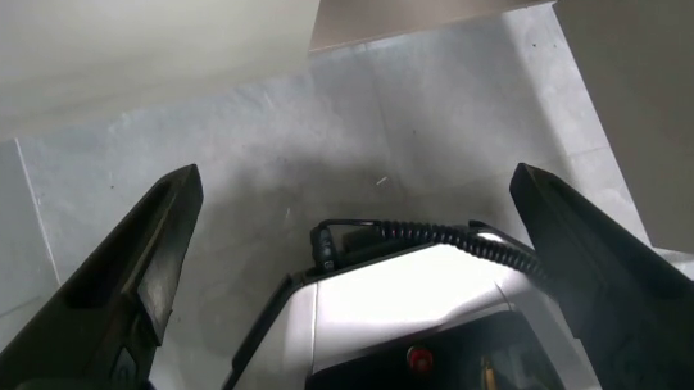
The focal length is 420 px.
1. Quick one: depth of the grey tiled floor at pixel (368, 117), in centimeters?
71.7 centimeters
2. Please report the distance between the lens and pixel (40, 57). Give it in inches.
12.7 inches
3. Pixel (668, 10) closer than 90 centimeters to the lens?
yep
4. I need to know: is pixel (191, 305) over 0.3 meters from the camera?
yep
